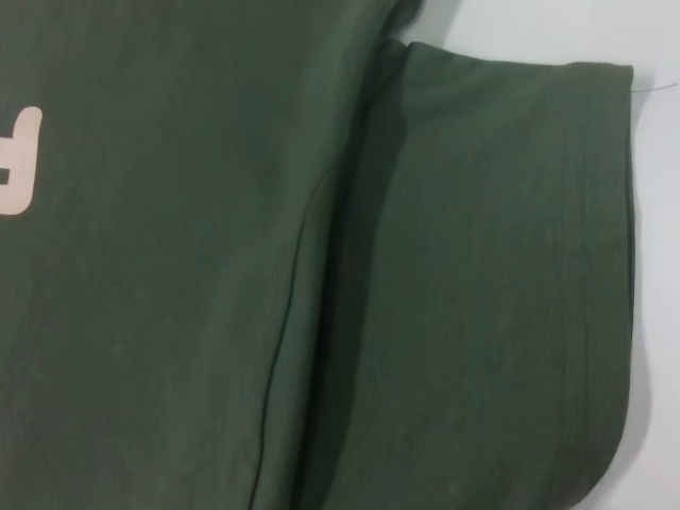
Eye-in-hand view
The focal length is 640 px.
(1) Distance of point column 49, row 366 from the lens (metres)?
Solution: 0.248m
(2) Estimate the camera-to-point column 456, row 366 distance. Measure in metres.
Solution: 0.218m
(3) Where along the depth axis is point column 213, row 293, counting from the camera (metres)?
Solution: 0.244m
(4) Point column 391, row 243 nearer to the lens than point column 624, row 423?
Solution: no
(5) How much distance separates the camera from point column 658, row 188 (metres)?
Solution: 0.222m
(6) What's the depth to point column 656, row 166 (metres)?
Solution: 0.225m
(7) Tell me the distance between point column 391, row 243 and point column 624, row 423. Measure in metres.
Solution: 0.096m
